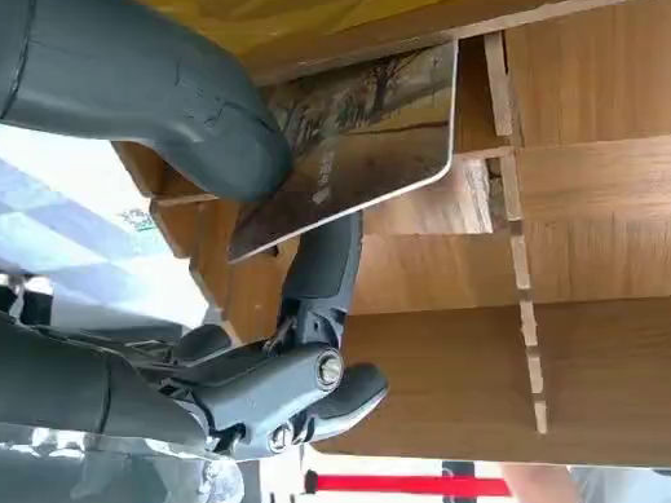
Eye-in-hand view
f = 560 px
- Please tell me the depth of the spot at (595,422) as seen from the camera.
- 0.233 m
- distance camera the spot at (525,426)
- 0.242 m
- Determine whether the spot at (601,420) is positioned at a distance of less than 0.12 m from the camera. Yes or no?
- No
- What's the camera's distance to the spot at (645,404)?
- 0.230 m
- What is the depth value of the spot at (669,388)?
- 0.230 m
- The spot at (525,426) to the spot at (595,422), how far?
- 0.026 m
